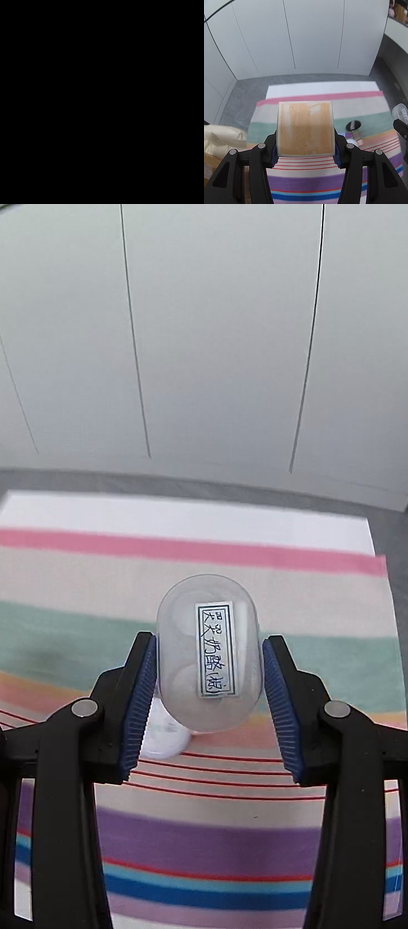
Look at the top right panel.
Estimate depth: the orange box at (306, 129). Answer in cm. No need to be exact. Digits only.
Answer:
8
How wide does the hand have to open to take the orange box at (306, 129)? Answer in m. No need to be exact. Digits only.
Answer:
0.05
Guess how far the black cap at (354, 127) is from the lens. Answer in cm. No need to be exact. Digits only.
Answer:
29
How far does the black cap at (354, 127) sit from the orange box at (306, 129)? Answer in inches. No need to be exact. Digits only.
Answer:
11
